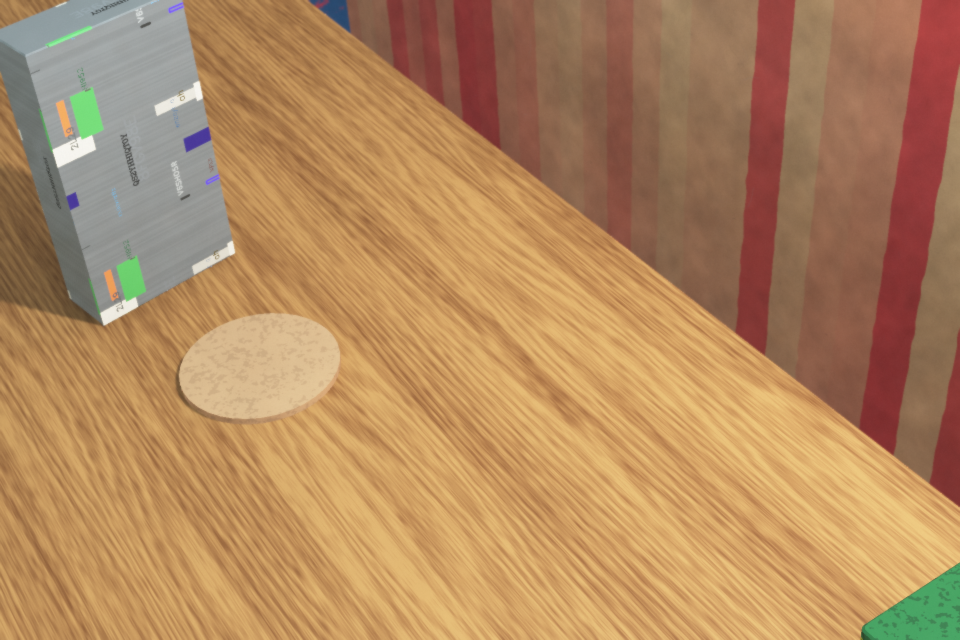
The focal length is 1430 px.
- camera-to-coaster @ (260,368) distance: 31 in.
- front-most of the point at (49,359), the point at (342,48): The point at (49,359).
- measured distance the point at (147,260) to the coaster @ (260,368): 4 in.
- the point at (147,260) depth estimate: 33 in.
